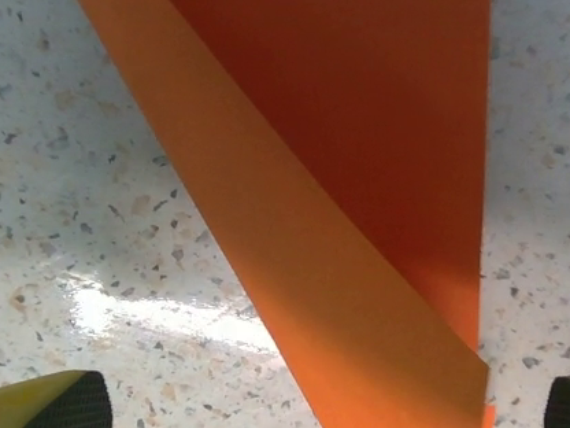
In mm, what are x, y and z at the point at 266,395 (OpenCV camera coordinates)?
(-4, 45, 134)

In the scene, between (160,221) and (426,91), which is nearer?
(426,91)

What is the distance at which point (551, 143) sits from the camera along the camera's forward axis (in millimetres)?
115

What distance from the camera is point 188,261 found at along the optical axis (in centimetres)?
12.3

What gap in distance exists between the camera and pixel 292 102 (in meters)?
0.104

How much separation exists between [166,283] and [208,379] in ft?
0.089

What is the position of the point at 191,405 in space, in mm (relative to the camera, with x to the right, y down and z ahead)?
(-23, 47, 135)

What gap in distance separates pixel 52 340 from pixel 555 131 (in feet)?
0.411

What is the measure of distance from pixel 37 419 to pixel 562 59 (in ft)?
0.383

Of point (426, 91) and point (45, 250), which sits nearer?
point (426, 91)

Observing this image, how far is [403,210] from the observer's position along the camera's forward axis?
0.358ft

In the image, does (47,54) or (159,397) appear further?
(159,397)

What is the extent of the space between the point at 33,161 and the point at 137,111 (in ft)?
0.082

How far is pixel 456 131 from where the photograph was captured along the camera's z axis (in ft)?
0.336

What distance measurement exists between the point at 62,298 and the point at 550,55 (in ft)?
0.397

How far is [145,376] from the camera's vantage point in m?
0.132

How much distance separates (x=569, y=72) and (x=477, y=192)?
3.5 cm

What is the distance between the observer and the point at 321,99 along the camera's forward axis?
103 mm

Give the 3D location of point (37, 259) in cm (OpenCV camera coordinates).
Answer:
(-5.5, 1.0, 12.3)

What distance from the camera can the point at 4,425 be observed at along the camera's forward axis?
0.073m

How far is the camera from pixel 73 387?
0.084 meters
